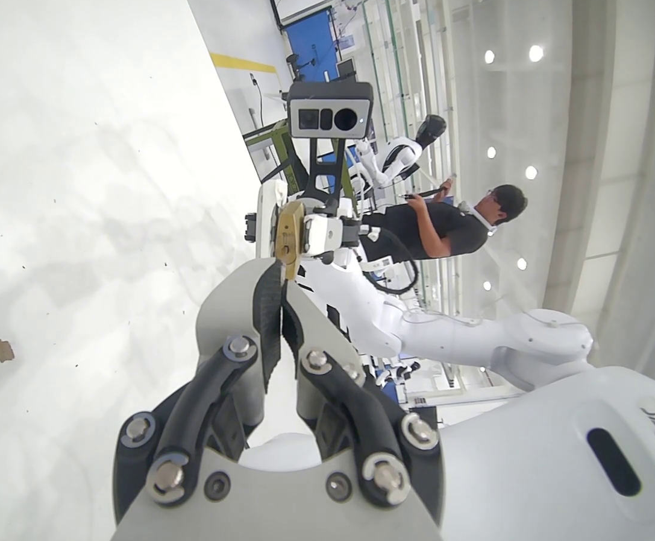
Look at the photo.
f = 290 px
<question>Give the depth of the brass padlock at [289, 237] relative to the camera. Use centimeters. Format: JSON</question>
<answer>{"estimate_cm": 16.6}</answer>
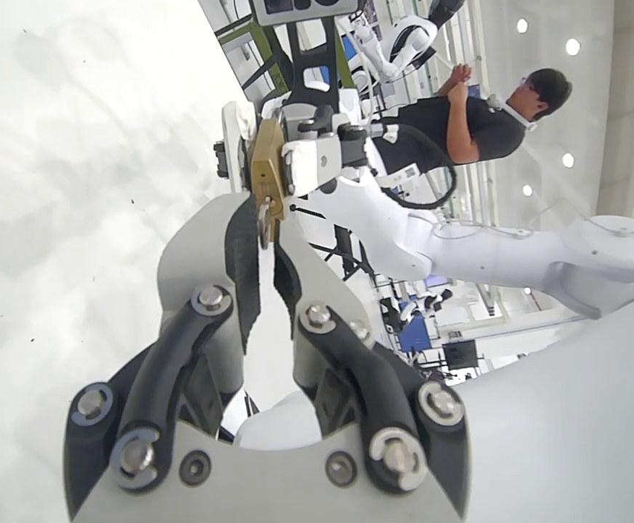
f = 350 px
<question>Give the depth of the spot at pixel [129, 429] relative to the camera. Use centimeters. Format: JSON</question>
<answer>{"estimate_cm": 6.2}</answer>
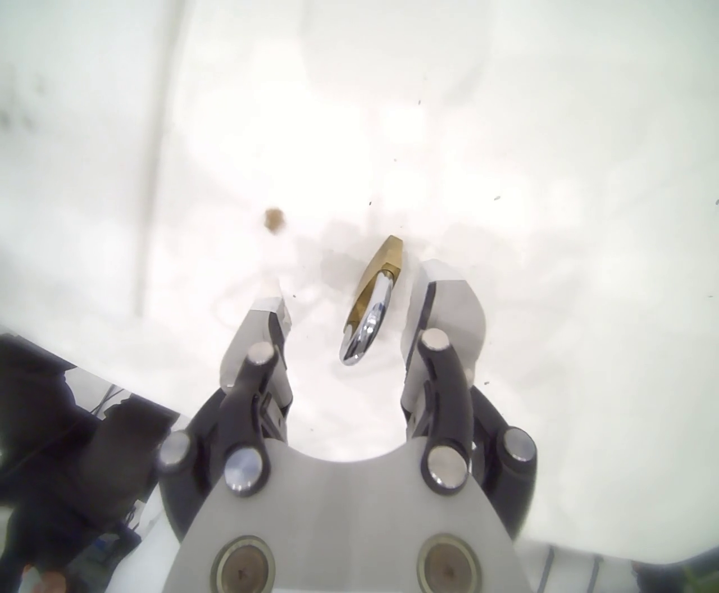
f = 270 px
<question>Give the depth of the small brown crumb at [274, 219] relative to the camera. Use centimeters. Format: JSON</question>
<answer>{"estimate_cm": 14.5}</answer>
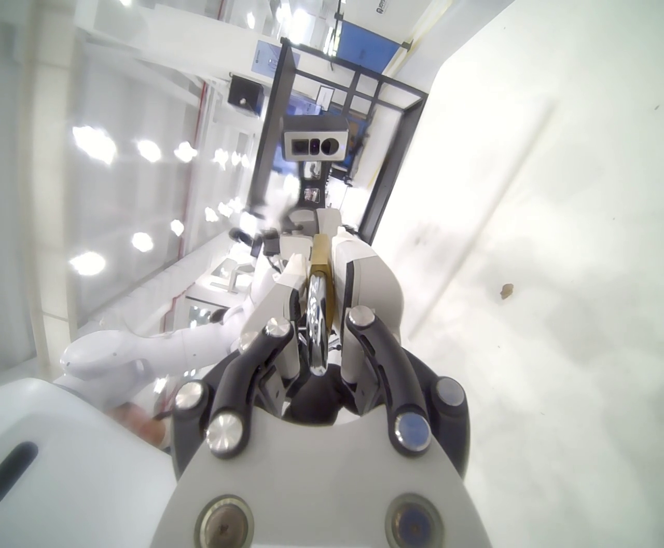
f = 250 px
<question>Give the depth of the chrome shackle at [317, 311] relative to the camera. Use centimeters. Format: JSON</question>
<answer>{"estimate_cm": 10.8}</answer>
